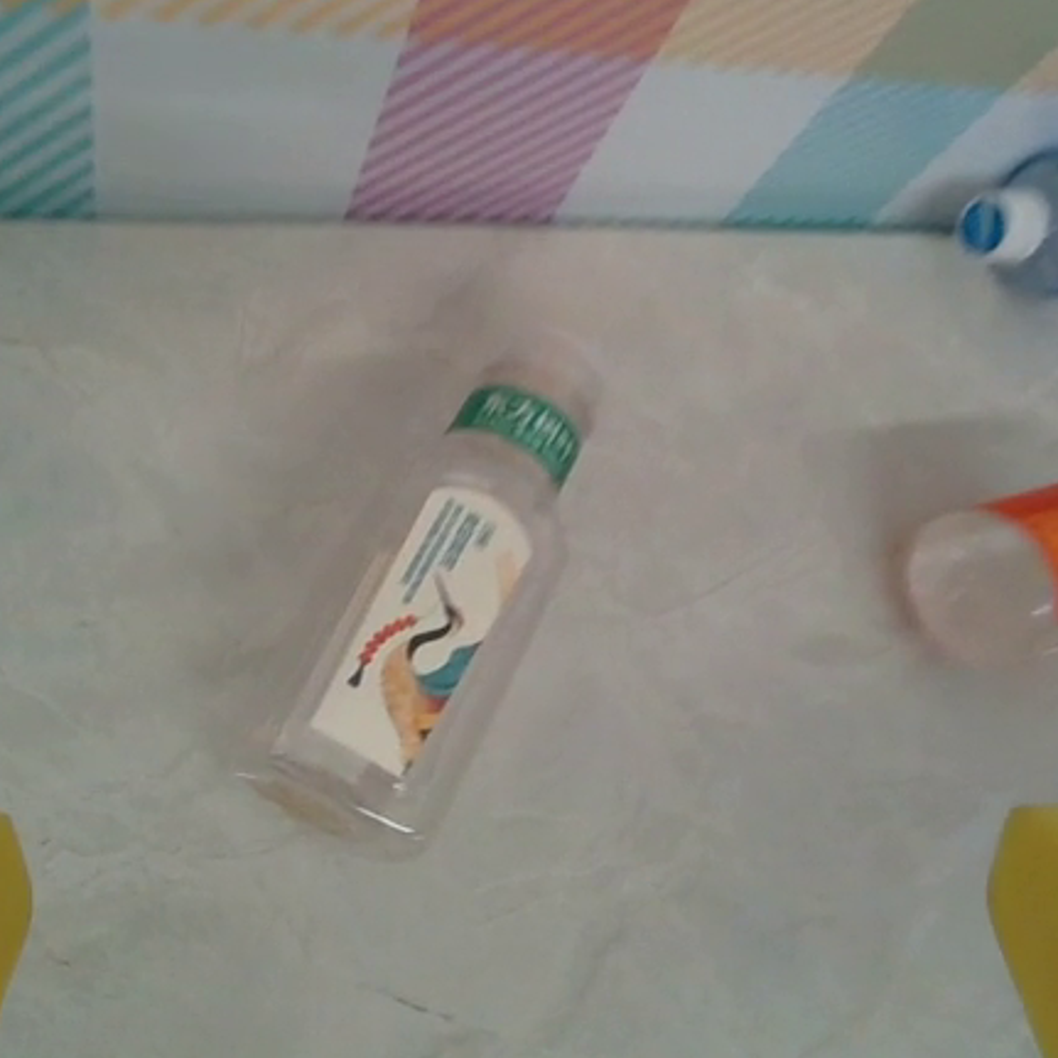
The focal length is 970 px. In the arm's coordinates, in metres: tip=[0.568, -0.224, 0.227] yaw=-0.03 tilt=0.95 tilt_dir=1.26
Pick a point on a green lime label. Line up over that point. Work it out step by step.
Green lime label: pixel (509, 413)
Where the gripper would land: (235, 922)
Error right in the image ≈ 0.059 m
Error up in the image ≈ 0.140 m
Image right, in the arm's axes = (cos(yaw), sin(yaw)) = (cos(-0.03), sin(-0.03)) = (1.000, -0.030)
Image up, in the arm's axes = (-sin(yaw), cos(yaw)) = (0.030, 1.000)
Move = error right × image right + error up × image up = 0.059 × (1.000, -0.030) + 0.140 × (0.030, 1.000) = (0.063, 0.138) m
Goal = tip + move = (0.568, -0.224) + (0.063, 0.138) = (0.631, -0.086) m
Distance to move = √(0.063² + 0.138²) = 0.152 m
Lined up already (within 0.02 m)? 0.152 ≥ 0.02, so no
